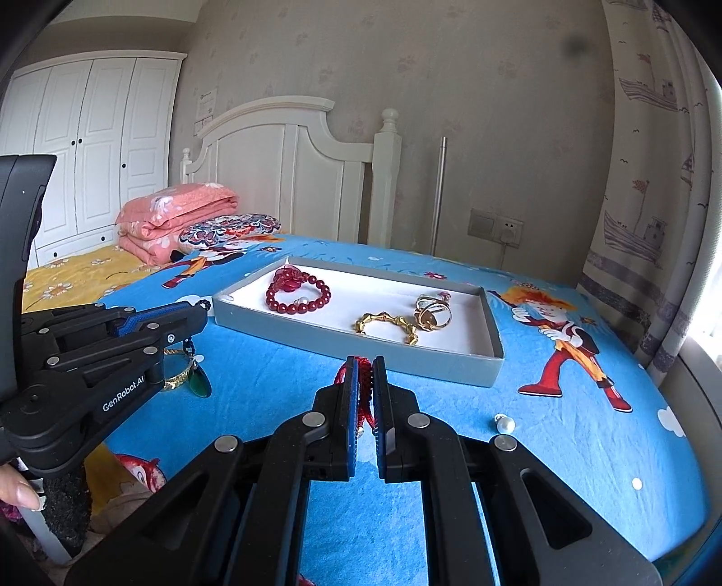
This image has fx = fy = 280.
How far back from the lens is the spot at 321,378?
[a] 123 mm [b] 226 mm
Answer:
[b]
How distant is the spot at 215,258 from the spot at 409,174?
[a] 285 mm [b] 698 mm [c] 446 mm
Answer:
[b]
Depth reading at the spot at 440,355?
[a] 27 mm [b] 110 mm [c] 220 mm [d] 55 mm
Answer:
[c]
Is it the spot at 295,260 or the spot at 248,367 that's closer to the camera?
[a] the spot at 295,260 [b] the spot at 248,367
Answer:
[b]
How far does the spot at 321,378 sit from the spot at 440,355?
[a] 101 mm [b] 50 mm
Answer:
[a]
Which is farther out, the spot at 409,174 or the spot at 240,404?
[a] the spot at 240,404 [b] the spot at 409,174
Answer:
[b]
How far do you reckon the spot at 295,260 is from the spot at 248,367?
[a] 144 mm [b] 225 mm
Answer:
[b]
